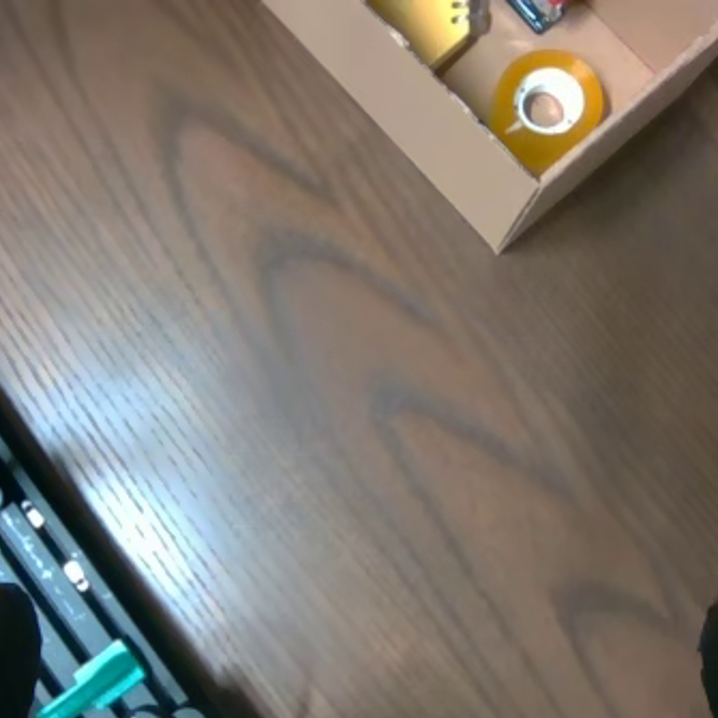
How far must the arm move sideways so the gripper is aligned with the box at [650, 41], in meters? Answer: 0.153 m right
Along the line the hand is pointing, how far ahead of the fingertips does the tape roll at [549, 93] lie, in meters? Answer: Approximately 0.318 m
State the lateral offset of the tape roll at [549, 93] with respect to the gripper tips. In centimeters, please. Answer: 9.6 cm right
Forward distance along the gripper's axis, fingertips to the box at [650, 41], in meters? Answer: Approximately 0.341 m
